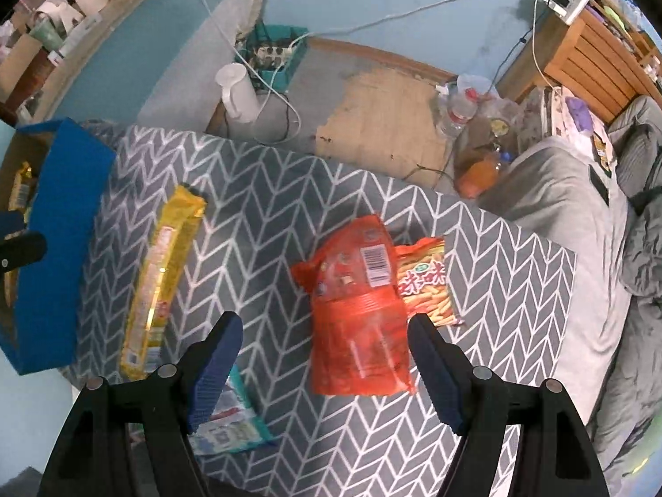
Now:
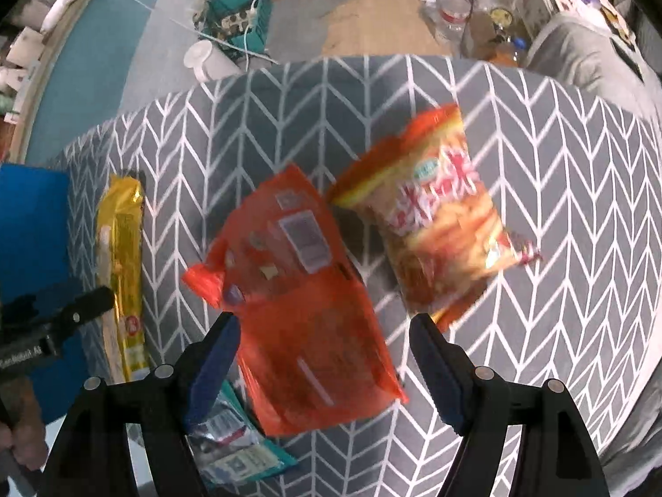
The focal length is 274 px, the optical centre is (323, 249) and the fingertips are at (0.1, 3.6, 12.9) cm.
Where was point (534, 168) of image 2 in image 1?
[469, 275]
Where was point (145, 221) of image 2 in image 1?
[199, 233]
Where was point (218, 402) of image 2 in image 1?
[225, 383]
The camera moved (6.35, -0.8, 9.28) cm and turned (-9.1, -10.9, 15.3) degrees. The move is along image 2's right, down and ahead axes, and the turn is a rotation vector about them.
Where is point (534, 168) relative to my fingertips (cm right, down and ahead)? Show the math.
In image 1: (469, 275)
Lens distortion: too large to triangulate
Estimated depth ≈ 12.9 cm
Right of the camera ≈ 13.2 cm
Down from the camera ≈ -5.0 cm
Offset = (right, down, depth) - fingertips = (13.2, -5.0, 12.9) - (0.1, 3.6, 12.9) = (13.1, -8.6, 0.0) cm
Between the fingers? no
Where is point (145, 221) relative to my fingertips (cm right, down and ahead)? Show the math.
In image 1: (199, 233)
Lens distortion: too large to triangulate
Estimated depth ≈ 19.1 cm
Right of the camera ≈ -14.8 cm
Down from the camera ≈ -2.3 cm
Offset = (right, down, depth) - fingertips = (-14.8, -2.3, 19.1) - (0.1, 3.6, 12.9) = (-14.9, -5.9, 6.2) cm
Between the fingers? no
